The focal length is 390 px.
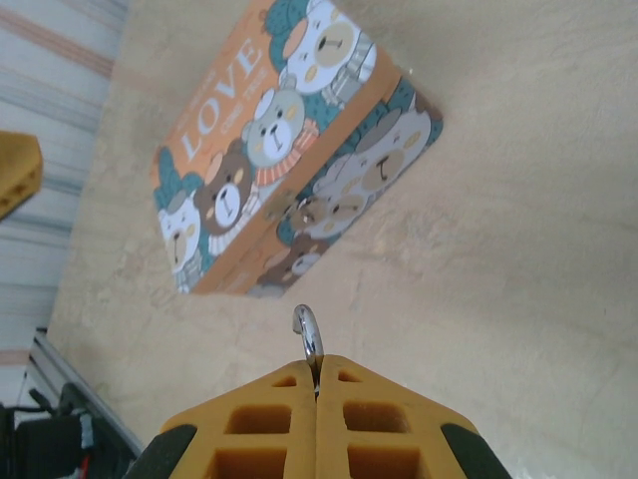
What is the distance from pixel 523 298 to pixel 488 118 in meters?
0.09

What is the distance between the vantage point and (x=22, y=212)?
62.9 centimetres

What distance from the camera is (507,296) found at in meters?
0.18

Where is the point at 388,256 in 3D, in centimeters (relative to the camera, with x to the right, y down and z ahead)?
(3.9, 1.1, 22.7)

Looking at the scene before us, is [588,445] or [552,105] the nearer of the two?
[588,445]

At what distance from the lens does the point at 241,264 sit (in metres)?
0.23

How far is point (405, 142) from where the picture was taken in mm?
209

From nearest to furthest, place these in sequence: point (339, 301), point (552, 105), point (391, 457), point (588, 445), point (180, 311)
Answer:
point (391, 457) → point (588, 445) → point (552, 105) → point (339, 301) → point (180, 311)

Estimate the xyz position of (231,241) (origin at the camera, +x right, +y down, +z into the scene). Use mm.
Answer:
(-48, 2, 209)

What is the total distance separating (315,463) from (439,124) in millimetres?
197

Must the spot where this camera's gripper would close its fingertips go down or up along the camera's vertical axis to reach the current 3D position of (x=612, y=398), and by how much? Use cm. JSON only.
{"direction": "down", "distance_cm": 2.6}

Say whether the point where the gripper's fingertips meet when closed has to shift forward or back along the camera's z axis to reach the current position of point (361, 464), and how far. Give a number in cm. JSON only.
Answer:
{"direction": "back", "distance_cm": 3.3}

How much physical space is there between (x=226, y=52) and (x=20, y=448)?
0.42 m

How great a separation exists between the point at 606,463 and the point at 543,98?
15.8cm

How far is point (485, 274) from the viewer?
0.19m

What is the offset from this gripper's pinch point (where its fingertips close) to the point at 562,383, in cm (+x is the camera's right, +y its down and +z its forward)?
(10.0, 2.5, 6.7)

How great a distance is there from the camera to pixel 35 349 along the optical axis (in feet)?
2.12

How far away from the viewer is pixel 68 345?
55.0cm

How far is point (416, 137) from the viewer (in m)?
0.21

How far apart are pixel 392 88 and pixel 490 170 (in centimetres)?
6.6

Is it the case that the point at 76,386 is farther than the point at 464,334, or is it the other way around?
the point at 76,386

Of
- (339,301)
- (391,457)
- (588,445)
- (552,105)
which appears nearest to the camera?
(391,457)

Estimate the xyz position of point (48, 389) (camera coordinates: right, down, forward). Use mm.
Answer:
(-402, 223, 568)

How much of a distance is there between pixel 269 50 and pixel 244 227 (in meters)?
0.10

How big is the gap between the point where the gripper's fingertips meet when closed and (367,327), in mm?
138

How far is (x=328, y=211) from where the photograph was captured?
0.23 metres

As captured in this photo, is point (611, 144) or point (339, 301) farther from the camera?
point (339, 301)
